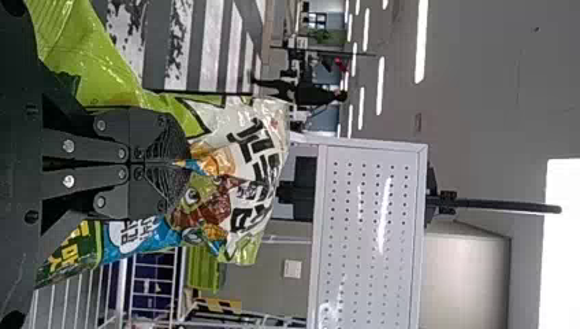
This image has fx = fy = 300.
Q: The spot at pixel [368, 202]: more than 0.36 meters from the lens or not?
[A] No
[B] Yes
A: [B] Yes
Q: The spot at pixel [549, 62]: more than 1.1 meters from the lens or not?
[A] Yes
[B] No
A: [A] Yes
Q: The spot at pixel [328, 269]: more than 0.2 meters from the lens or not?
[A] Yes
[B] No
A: [A] Yes
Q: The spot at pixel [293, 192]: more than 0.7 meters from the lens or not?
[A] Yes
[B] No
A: [A] Yes
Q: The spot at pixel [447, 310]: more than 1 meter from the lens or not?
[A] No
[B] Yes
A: [B] Yes
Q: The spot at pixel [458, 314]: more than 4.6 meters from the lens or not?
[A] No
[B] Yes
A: [A] No
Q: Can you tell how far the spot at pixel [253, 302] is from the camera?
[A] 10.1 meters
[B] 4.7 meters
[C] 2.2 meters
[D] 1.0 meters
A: [C] 2.2 meters
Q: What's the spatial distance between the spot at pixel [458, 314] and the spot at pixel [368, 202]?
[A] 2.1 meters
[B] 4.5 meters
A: [A] 2.1 meters
